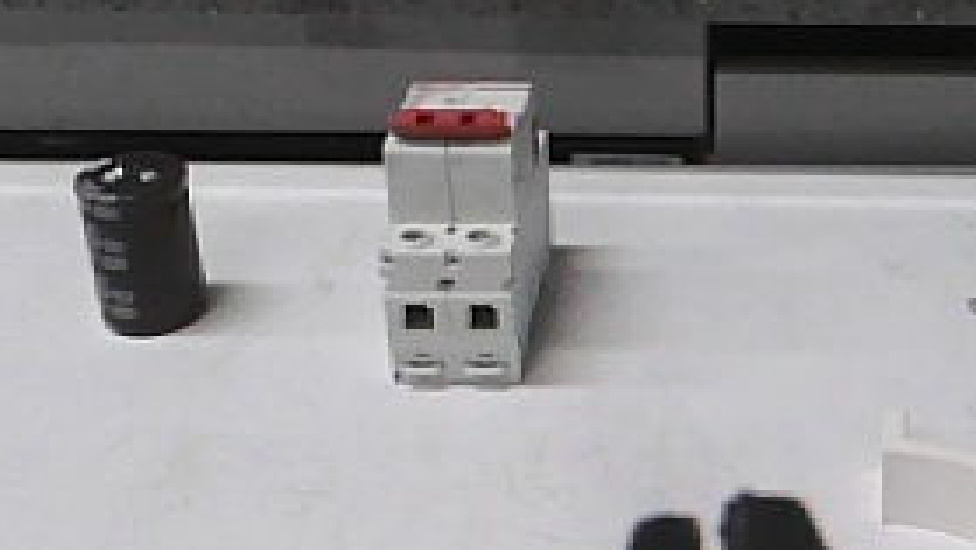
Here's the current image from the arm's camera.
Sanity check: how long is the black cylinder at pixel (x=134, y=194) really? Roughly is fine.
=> At its longest, the black cylinder at pixel (x=134, y=194) measures roughly 5 centimeters.
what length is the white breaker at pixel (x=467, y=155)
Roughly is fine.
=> The overall length of the white breaker at pixel (x=467, y=155) works out to 8 centimeters.
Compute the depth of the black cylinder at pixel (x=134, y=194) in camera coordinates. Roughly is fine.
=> Measured from the camera, the black cylinder at pixel (x=134, y=194) is 48 centimeters away.
